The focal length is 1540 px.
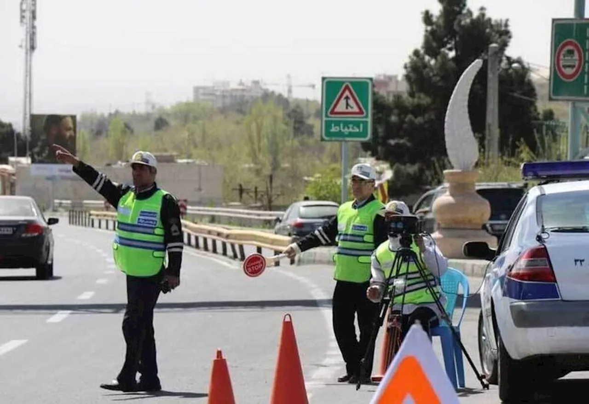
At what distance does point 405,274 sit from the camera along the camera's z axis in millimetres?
10797

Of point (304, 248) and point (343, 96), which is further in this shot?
point (343, 96)

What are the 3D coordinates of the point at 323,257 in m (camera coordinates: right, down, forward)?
(0.62, 1.18, 32.91)

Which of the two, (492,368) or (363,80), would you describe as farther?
(363,80)

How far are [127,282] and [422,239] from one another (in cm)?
250

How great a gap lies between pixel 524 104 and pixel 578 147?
53.4 metres

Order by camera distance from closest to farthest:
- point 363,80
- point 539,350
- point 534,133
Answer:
point 539,350 → point 363,80 → point 534,133

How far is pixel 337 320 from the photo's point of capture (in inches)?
479

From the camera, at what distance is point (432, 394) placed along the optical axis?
594 cm

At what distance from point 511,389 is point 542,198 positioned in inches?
49.3

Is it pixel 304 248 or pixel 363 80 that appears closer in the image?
pixel 304 248

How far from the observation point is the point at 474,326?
17.0 metres

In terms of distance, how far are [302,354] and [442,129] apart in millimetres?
61265

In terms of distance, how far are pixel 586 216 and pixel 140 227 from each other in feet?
12.1

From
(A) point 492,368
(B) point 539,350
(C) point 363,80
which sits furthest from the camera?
(C) point 363,80

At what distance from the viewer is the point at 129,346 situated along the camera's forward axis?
462 inches

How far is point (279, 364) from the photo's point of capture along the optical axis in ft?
31.2

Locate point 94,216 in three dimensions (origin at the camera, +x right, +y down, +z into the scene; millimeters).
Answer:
(-10360, 727, 79875)

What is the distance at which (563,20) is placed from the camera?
2325 cm

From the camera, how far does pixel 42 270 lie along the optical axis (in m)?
27.5

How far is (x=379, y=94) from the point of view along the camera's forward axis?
3017 inches

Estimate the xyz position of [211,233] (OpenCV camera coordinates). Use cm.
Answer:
(-213, 80, 3981)

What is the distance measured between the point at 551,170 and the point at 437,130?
64.3m
